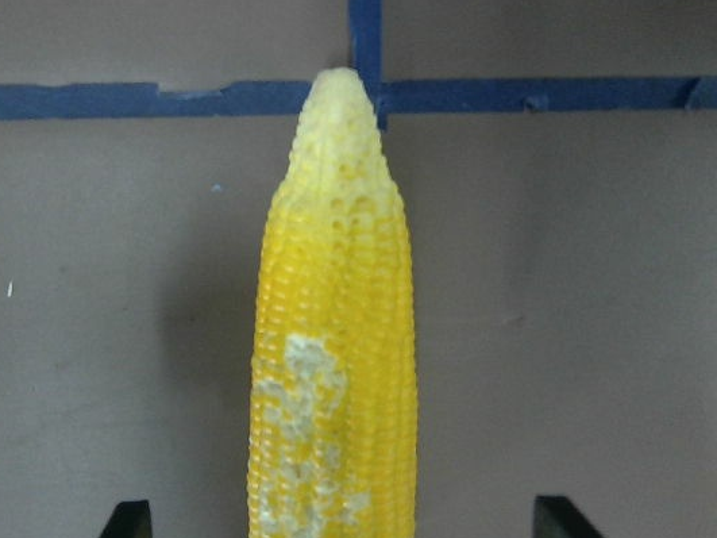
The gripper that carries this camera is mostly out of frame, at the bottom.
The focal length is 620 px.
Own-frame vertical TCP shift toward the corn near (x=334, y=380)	up
